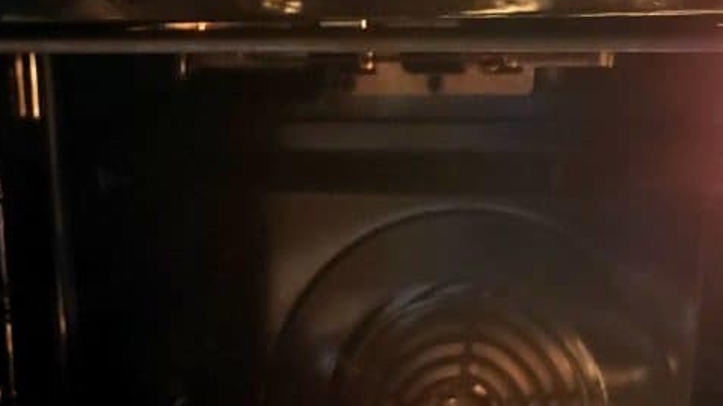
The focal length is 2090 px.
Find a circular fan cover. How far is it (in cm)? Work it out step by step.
Location: (467, 361)
Edge pixels: (278, 346), (667, 379)
Span in the image = sqrt((667 - 278)^2 + (379 - 346)^2) = 390 px
Physical span: about 20.2 cm
Depth = focal length * physical span / span in the image = 2090 * 20.2 / 390 = 108.3 cm
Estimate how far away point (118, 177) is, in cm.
110.0
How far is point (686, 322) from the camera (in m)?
1.041
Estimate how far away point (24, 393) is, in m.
1.142
